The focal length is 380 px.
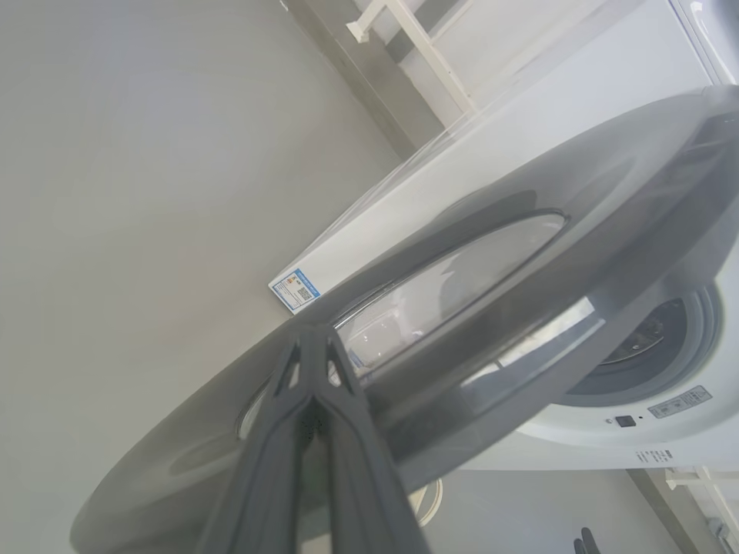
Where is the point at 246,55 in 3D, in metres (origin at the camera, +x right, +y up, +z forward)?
(-0.333, 0.604, 0.979)

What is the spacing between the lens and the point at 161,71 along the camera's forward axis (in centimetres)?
77.5

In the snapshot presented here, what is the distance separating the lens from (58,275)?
1.713ft

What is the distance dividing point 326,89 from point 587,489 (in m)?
1.489

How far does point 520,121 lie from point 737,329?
32.9 cm

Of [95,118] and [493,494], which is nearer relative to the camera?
[95,118]

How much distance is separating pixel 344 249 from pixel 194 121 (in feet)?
1.636

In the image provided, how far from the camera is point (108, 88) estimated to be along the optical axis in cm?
68.0

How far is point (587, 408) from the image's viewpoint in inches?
24.10

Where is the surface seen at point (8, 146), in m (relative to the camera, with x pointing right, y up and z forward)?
(-0.587, 0.213, 0.532)

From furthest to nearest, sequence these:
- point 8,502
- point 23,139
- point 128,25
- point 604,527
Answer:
point 604,527
point 128,25
point 23,139
point 8,502

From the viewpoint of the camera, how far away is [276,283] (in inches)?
28.63

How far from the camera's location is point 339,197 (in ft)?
3.319

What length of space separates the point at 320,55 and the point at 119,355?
1106 mm

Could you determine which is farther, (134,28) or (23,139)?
(134,28)

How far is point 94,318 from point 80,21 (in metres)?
0.644

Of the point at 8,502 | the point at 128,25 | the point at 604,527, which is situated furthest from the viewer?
the point at 604,527

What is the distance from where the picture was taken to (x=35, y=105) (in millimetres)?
581

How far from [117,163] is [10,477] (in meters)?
0.518

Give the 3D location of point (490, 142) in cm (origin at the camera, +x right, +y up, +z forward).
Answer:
(13.0, 14.6, 42.6)

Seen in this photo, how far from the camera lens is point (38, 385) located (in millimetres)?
457

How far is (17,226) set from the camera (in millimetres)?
506

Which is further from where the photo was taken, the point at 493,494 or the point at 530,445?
the point at 493,494
